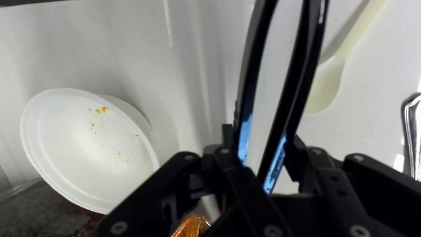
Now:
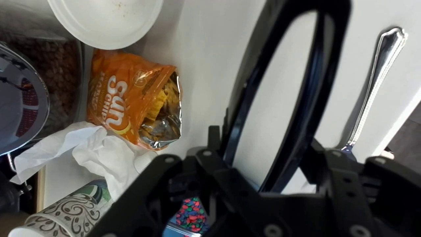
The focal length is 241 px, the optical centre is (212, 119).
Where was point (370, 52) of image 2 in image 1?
[398, 124]
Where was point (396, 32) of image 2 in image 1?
[419, 101]
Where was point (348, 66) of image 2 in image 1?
[378, 143]
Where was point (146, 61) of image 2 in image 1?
hidden
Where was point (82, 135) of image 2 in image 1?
out of view
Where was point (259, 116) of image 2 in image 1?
hidden
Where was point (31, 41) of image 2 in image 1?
out of view
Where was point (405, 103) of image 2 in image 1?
out of view
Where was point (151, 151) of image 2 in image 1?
out of view
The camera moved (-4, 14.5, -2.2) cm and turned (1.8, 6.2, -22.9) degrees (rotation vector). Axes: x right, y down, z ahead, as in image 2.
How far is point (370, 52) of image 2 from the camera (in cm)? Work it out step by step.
Match in image 1: (398, 124)
Lens distortion: small
Without the rotation = (398, 124) rotated by (-1.8, -6.2, 22.9) degrees = (344, 193)
Parallax in y = 193 − 52 = 141 px
Pixels from centre = 193 − 119 = 74 px
Depth = (focal length × move down − pixels from centre × move ahead) / parallax = (241 × 14.5 − 74 × (-2.2)) / 141 = (3494.5 − (-162.8)) / 141 = 3657.3 / 141 = 25.9 cm
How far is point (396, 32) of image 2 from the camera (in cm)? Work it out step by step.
Match in image 1: (419, 101)
Lens distortion: small
Without the rotation = (419, 101) rotated by (-1.8, -6.2, 22.9) degrees = (369, 180)
Parallax in y = 180 − 32 = 148 px
Pixels from centre = 180 − 119 = 61 px
Depth = (focal length × move down − pixels from centre × move ahead) / parallax = (241 × 14.5 − 61 × (-2.2)) / 148 = (3494.5 − (-134.2)) / 148 = 3628.7 / 148 = 24.5 cm
